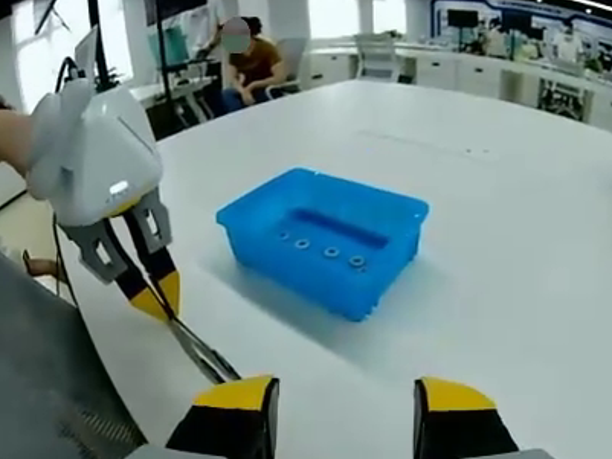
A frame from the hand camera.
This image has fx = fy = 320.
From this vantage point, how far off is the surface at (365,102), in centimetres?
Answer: 83.9 centimetres
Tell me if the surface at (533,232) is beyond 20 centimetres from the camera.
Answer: yes
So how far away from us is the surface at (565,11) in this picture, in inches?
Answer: 126.7 inches
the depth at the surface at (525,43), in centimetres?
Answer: 358.3 centimetres
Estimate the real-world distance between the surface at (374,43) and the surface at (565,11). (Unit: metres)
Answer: 4.370 metres
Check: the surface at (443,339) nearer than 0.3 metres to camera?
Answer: yes
